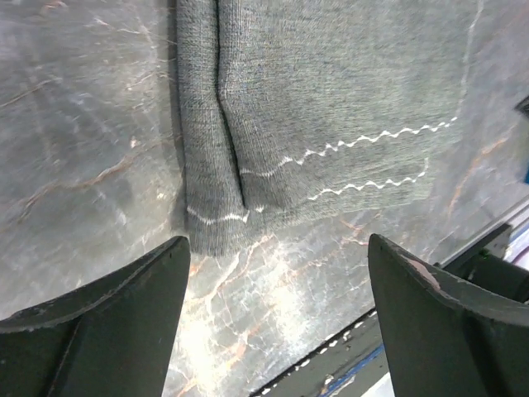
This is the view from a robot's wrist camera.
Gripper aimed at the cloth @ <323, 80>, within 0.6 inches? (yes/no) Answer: no
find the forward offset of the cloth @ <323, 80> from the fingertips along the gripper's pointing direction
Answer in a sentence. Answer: The gripper's remaining advance to be level with the cloth @ <323, 80> is 4.1 inches.
